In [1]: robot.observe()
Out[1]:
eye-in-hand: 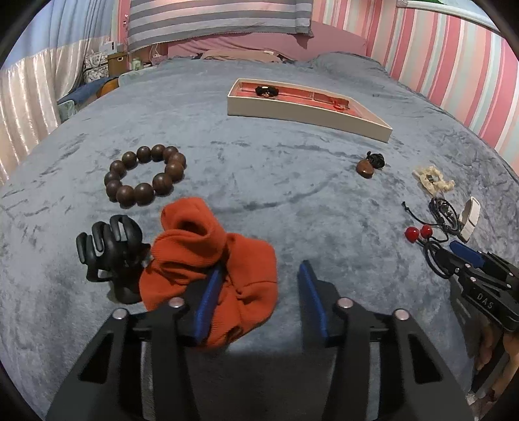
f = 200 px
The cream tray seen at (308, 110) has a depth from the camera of 30.5 cm.
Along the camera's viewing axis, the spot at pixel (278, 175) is 20.4 cm out.
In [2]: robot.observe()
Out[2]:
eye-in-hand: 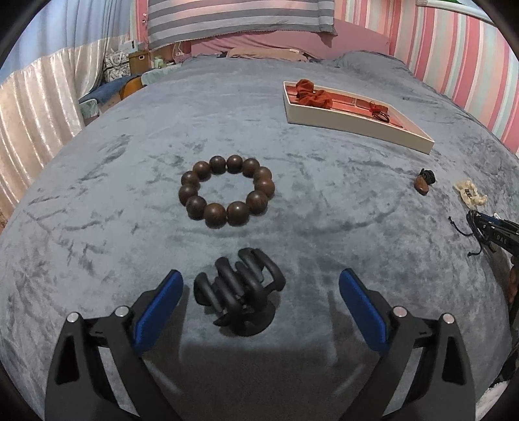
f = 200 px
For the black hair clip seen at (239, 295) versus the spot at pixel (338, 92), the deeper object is the spot at pixel (338, 92).
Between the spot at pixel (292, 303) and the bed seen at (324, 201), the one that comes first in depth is the spot at pixel (292, 303).
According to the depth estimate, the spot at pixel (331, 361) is 9.6 cm from the camera.
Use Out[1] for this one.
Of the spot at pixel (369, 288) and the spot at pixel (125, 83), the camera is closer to the spot at pixel (369, 288).
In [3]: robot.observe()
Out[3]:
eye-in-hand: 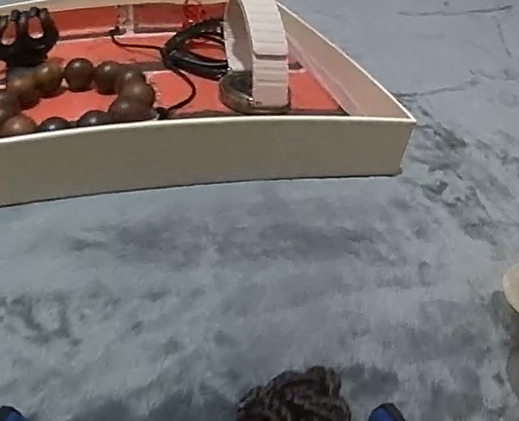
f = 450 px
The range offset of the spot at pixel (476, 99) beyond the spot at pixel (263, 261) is 18.3 cm.
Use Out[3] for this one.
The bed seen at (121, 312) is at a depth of 13.9 cm.
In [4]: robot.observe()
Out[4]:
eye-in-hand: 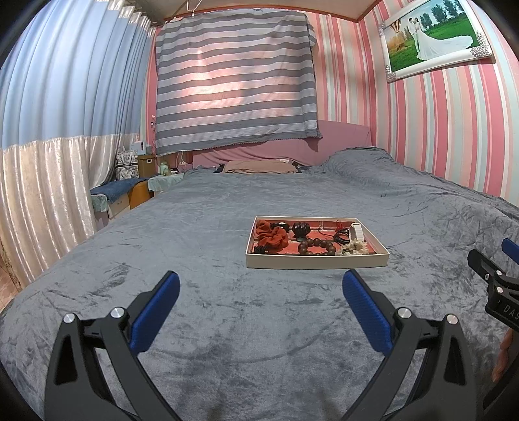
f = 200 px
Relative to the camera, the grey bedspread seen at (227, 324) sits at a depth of 26.5 cm.
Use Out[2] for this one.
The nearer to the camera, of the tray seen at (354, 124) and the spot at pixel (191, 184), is the spot at pixel (191, 184).
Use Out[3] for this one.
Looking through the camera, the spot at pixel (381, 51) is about 39.9 cm away.
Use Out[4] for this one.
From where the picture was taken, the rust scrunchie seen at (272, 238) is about 49.2 cm away.
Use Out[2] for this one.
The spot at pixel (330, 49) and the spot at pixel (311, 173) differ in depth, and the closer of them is the spot at pixel (311, 173).
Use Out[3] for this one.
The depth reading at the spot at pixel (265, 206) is 19.2 cm.
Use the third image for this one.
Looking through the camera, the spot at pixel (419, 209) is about 21.5 cm away.
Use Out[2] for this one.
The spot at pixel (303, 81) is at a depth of 35.6 cm.
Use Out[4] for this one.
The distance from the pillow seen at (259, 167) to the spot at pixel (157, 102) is 140.2 cm.
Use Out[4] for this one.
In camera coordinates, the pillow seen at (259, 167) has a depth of 181.8 cm.
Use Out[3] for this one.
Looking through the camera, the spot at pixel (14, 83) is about 22.7 cm away.
